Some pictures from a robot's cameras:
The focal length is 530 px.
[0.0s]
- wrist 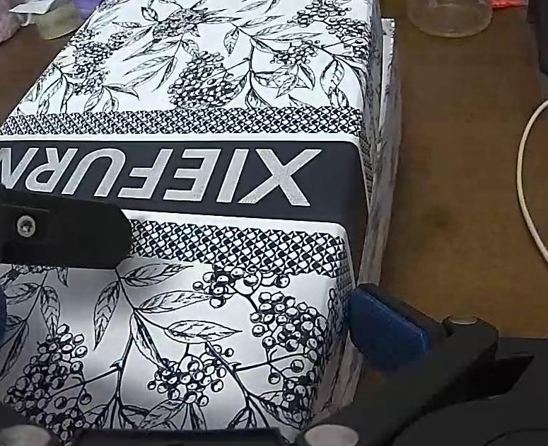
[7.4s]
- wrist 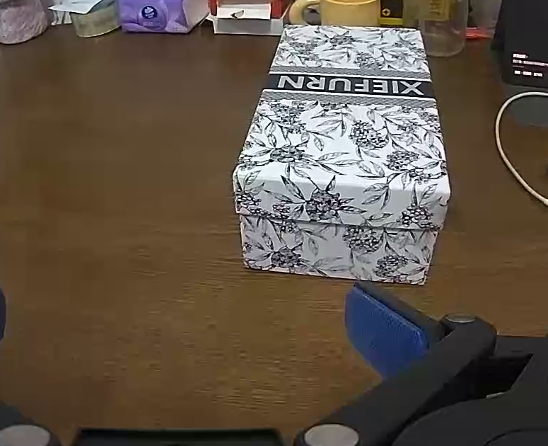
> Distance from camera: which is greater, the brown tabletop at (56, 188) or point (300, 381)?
The farther one is the brown tabletop at (56, 188).
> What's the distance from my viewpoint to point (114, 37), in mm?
789 mm from the camera.
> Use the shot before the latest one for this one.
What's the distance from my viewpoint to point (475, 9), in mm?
461 mm.
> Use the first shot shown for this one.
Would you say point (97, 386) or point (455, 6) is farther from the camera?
Point (455, 6) lies farther out.
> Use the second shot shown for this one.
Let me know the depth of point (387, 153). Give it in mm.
It's 372 mm away.
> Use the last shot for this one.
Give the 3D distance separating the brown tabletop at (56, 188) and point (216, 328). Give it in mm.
Roughly 249 mm in a straight line.
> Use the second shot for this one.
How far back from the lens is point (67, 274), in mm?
Around 427 mm.
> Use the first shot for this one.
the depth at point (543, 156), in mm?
Somewhere near 355 mm.
